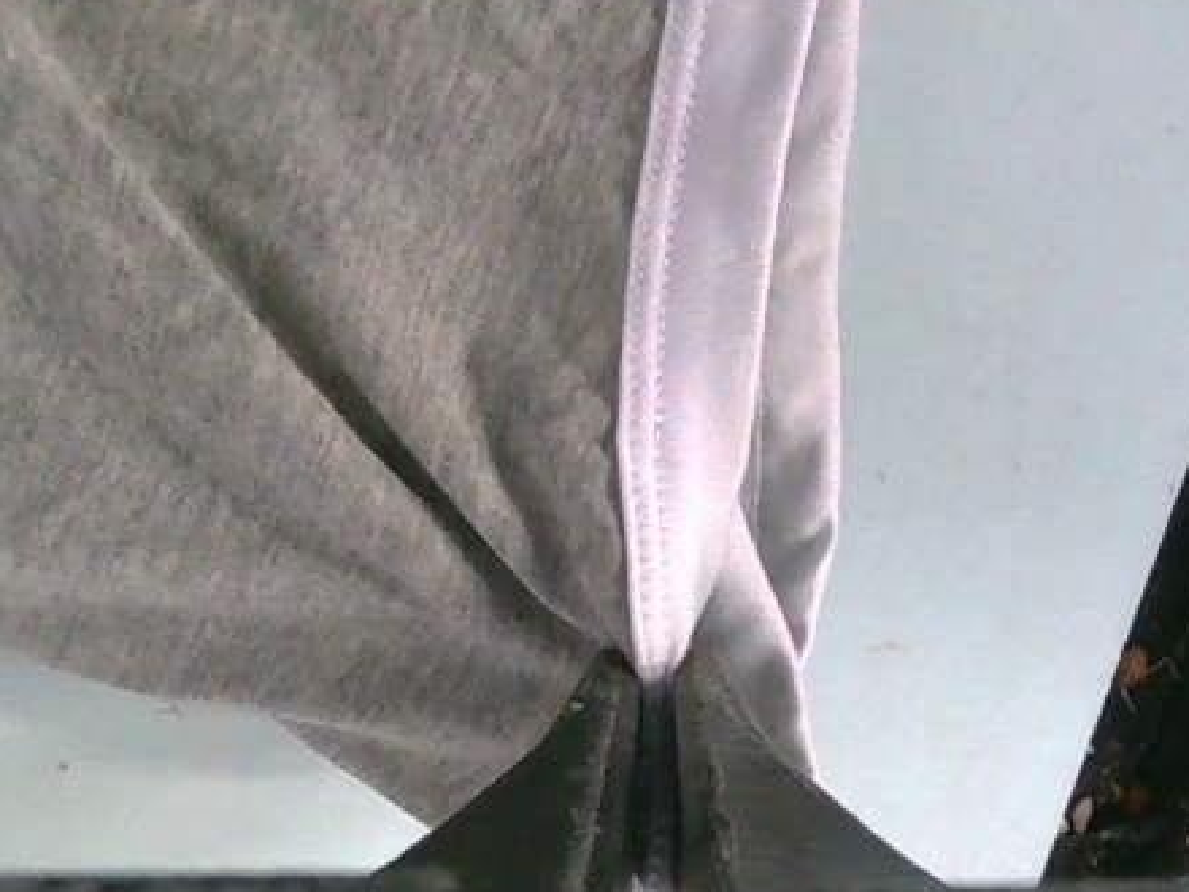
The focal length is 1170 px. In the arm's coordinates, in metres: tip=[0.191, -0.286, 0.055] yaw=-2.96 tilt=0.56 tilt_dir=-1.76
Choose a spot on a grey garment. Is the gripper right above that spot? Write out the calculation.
Grey garment: pixel (79, 190)
Going straight down, the gripper lands at: (599, 548)
Error right in the image: about -0.063 m
Error up in the image: about 0.060 m
Image right, in the arm's axes = (cos(yaw), sin(yaw)) = (cos(-2.96), sin(-2.96)) = (-0.984, -0.181)
Image up, in the arm's axes = (-sin(yaw), cos(yaw)) = (0.181, -0.984)
Move = error right * image right + error up * image up = -0.063 * (-0.984, -0.181) + 0.060 * (0.181, -0.984) = (0.073, -0.048) m
Target = tip + move = (0.191, -0.286) + (0.073, -0.048) = (0.264, -0.334) m
Length of the move = sqrt(0.073^2 + (-0.048)^2) = 0.087 m
Lined up (within 0.02 m)? 0.087 >= 0.02, so no
